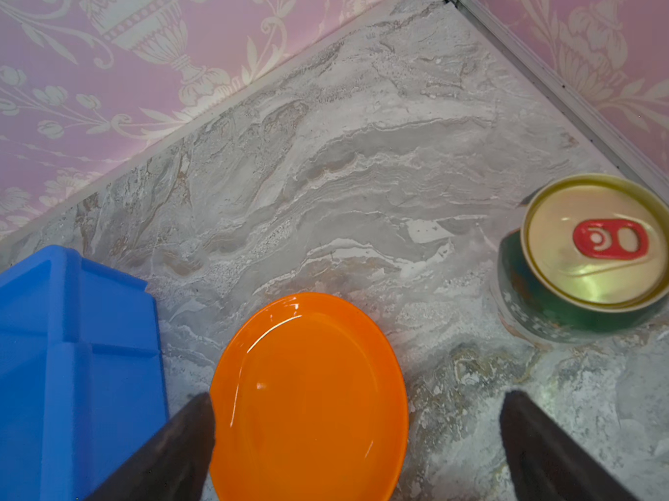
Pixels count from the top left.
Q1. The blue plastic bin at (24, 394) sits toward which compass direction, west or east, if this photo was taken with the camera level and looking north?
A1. West.

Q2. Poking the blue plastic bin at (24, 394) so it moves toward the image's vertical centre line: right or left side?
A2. Left.

